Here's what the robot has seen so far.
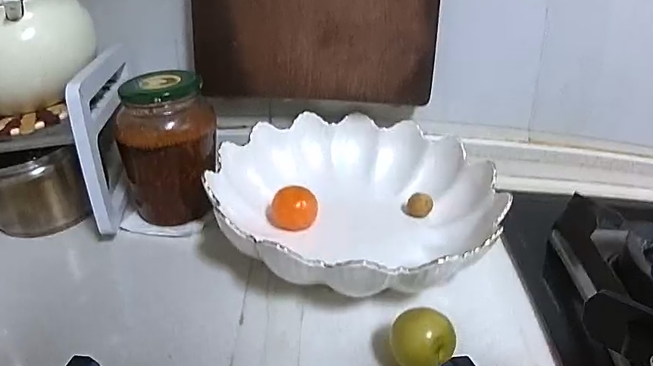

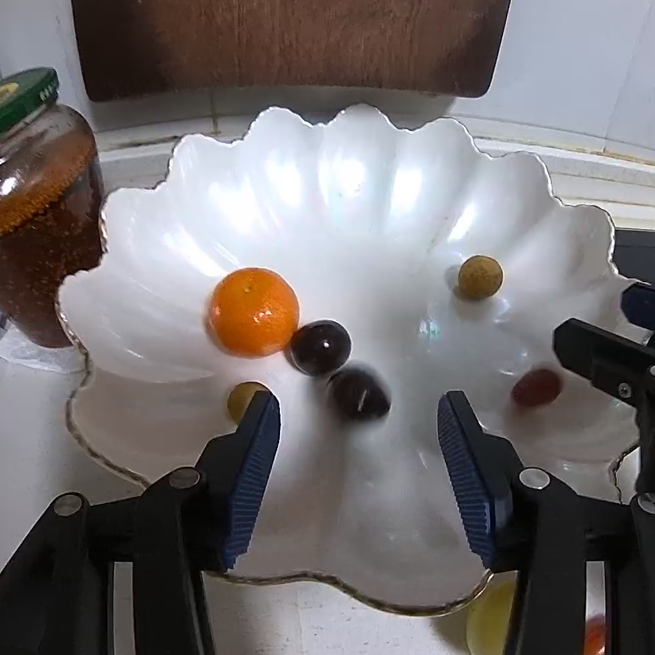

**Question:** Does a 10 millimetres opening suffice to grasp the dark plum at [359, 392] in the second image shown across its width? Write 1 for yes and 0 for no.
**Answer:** 0

